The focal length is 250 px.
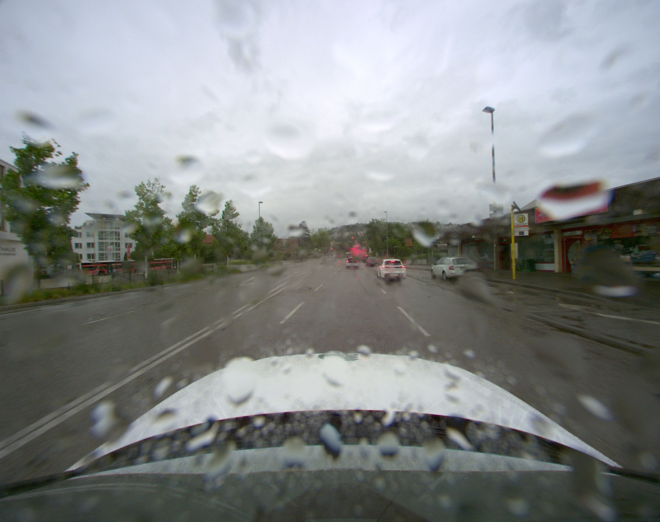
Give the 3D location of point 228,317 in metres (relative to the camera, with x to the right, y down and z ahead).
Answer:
(-2.79, 1.51, 6.45)

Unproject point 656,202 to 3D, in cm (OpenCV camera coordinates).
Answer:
(1266, -222, 973)

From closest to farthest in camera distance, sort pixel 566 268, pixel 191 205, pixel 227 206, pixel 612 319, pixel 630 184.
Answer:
1. pixel 612 319
2. pixel 630 184
3. pixel 566 268
4. pixel 191 205
5. pixel 227 206

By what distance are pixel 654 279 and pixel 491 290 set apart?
6785 mm

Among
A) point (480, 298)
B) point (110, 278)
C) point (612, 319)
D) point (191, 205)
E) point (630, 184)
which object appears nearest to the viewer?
point (612, 319)

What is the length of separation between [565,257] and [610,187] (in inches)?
223

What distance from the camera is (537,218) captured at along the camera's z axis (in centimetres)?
1451

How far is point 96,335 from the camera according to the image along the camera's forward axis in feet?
17.1

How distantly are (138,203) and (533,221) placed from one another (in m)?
23.8

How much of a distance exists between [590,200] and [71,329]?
1958cm

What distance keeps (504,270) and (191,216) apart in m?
24.4

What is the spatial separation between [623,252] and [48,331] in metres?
22.7

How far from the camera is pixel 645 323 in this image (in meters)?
5.23

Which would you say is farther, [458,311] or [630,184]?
[630,184]

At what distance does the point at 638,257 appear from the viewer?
11.3 metres

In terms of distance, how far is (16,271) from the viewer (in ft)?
125

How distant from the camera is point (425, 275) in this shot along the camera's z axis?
1886cm

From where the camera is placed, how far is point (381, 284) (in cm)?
1410

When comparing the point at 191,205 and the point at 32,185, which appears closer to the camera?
the point at 32,185

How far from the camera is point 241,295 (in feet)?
33.9

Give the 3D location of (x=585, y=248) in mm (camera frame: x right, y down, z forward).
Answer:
(14435, -612, 14241)

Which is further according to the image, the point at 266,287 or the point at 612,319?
the point at 266,287

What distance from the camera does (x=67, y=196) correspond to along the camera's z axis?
9445 millimetres
